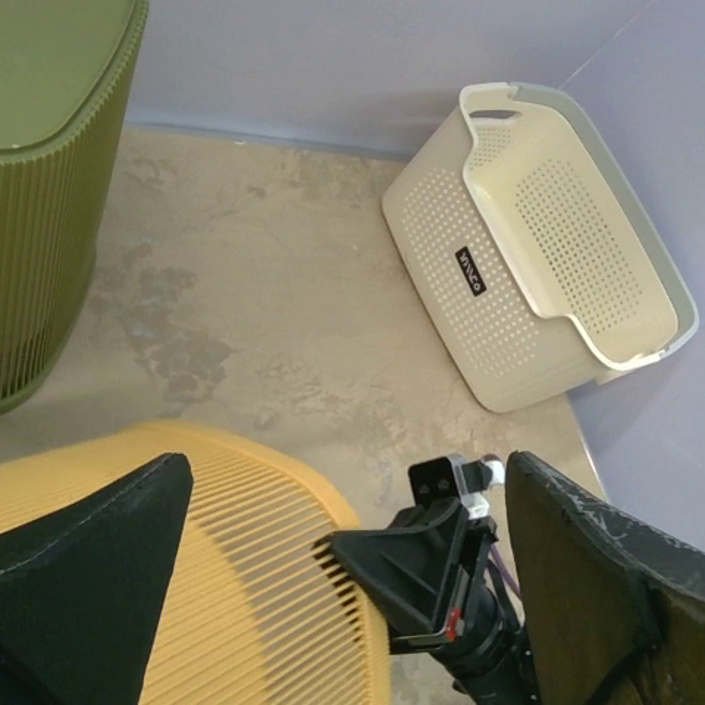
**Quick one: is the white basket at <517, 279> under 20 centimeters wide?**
No.

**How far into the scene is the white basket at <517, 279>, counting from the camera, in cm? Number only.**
70.2

